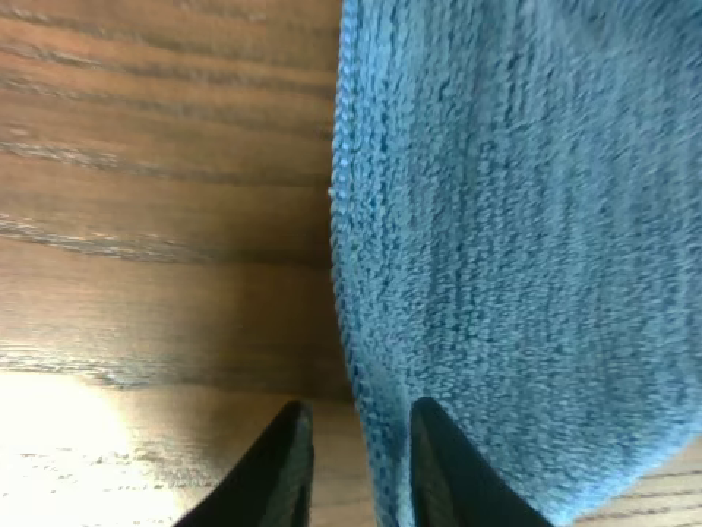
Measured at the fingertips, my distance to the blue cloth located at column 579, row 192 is 0.072 m.
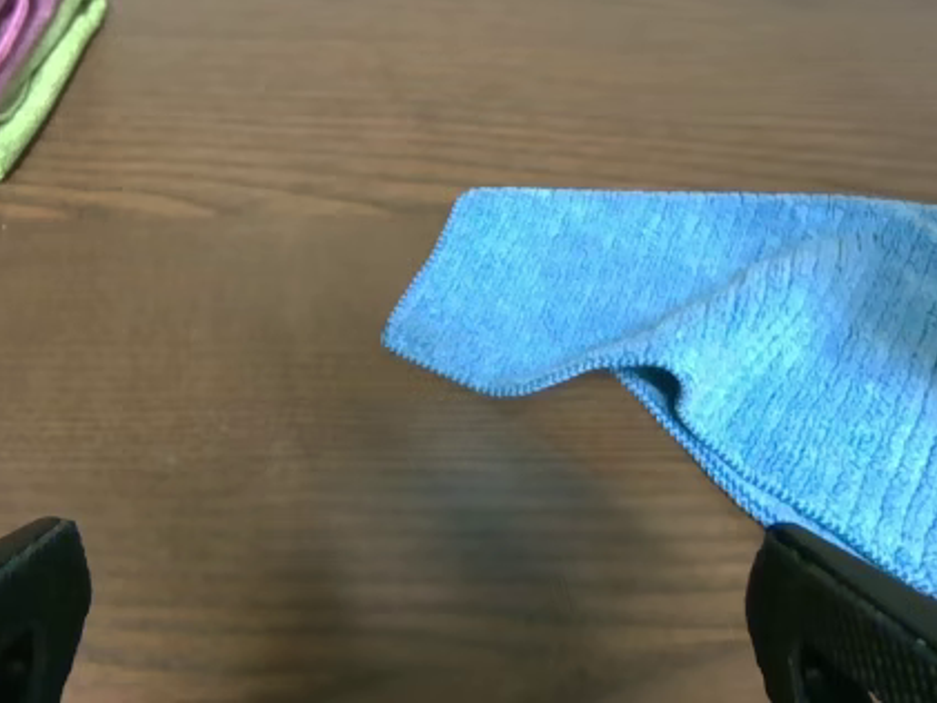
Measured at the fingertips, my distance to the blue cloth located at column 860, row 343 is 0.238 m.
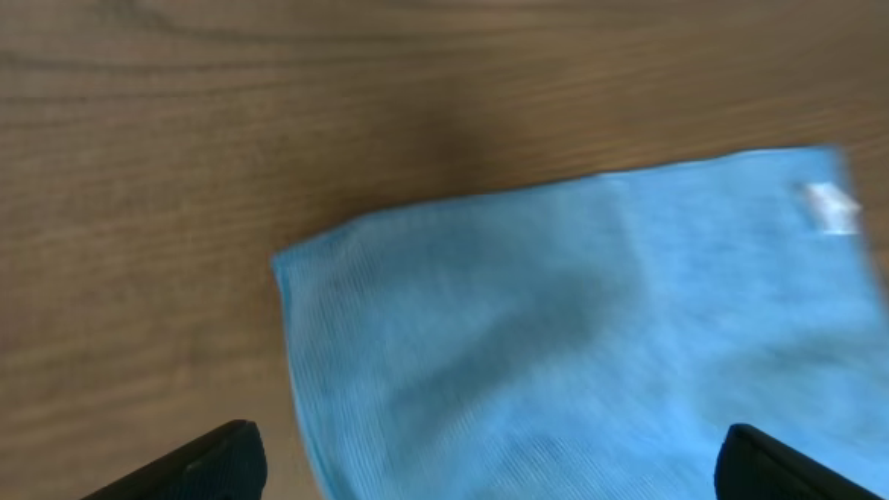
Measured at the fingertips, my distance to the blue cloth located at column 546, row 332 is 0.139 m.
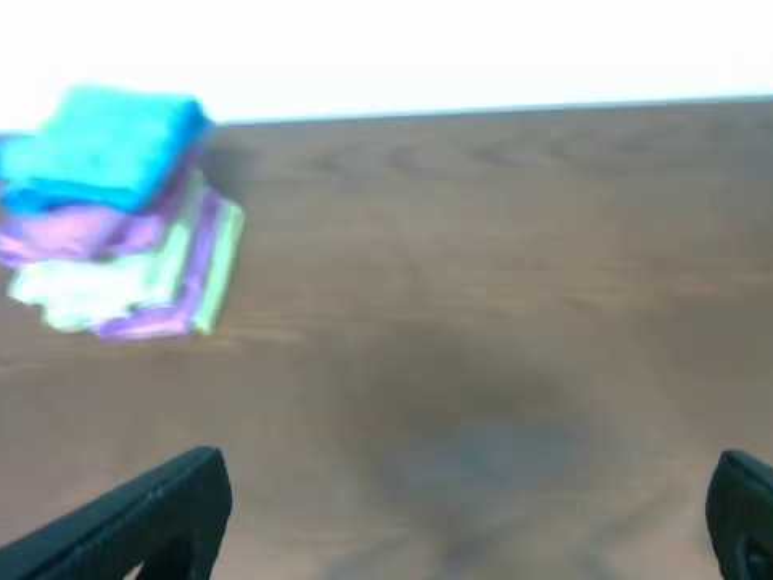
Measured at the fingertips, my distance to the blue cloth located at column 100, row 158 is 0.438 m.
